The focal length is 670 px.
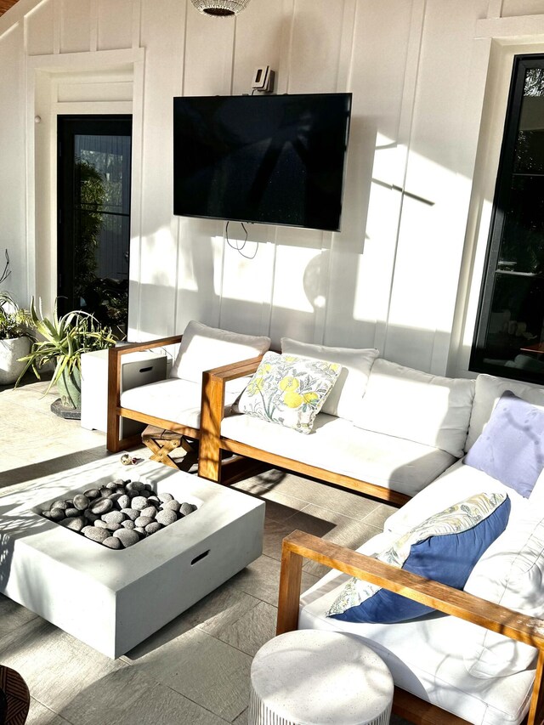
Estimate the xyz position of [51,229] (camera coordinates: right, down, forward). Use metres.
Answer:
(-2.06, -1.24, 6.23)

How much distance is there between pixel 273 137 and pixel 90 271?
2572mm

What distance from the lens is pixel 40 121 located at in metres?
5.91

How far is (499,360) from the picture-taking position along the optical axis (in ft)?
13.3

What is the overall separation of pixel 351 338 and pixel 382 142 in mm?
1235

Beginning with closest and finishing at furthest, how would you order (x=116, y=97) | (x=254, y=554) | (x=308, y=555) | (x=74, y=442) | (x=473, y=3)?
(x=308, y=555) → (x=254, y=554) → (x=473, y=3) → (x=74, y=442) → (x=116, y=97)

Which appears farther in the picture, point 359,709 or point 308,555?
point 308,555

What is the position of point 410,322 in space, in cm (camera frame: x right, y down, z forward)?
(86, -25, 414)

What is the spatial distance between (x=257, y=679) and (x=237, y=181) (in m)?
3.33

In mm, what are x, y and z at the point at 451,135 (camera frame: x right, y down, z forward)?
(1032, -1302, 3832)

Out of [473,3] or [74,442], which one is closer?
[473,3]

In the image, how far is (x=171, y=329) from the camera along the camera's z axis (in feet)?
17.1

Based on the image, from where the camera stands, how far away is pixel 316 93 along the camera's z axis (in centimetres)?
409

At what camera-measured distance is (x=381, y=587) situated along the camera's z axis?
77.1 inches

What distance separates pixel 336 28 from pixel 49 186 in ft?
10.5

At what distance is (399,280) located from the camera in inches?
163

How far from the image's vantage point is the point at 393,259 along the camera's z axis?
413 cm

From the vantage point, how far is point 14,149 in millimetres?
6039

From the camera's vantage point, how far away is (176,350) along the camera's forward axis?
16.7 feet

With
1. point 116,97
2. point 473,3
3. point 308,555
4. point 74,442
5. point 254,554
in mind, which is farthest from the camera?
point 116,97

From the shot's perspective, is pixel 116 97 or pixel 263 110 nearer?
pixel 263 110

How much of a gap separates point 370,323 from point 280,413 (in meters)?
0.94

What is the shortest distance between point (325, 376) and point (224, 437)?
690 mm
